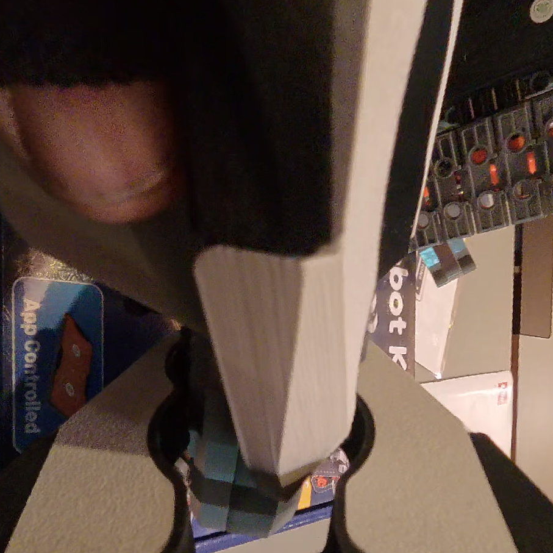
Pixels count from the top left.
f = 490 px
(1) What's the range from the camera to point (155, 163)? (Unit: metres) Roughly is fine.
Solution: I'd say 0.05 metres.
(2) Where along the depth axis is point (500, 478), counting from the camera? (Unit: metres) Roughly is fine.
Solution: It's roughly 0.08 metres from the lens.
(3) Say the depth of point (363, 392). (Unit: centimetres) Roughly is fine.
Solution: 10 centimetres, roughly.
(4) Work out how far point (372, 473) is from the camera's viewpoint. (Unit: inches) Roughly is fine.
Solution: Depth: 3 inches.
